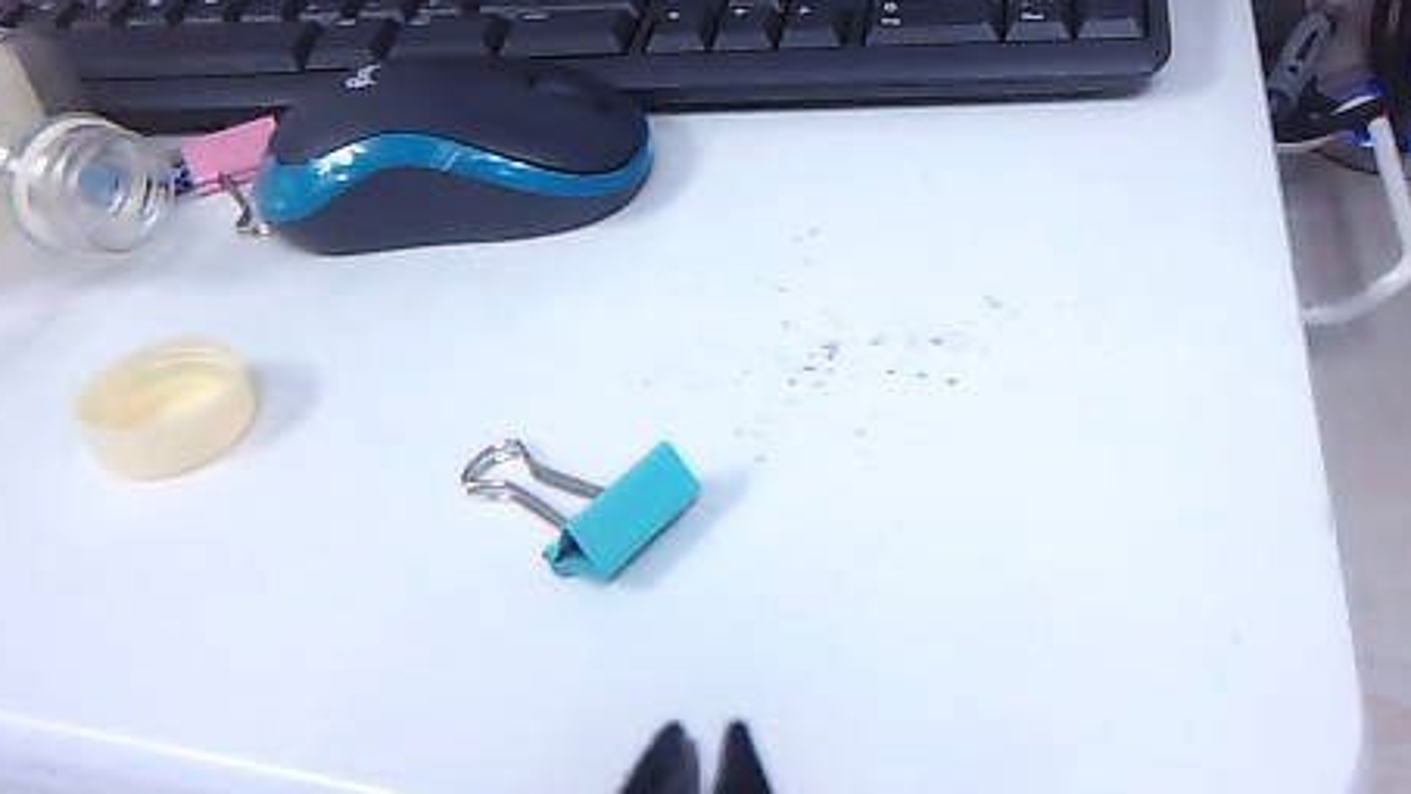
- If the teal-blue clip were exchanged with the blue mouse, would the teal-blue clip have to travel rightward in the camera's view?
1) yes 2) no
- 2)
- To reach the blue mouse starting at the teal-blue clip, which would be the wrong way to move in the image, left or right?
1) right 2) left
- 1)
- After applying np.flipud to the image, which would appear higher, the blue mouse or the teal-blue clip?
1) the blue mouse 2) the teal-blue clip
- 2)
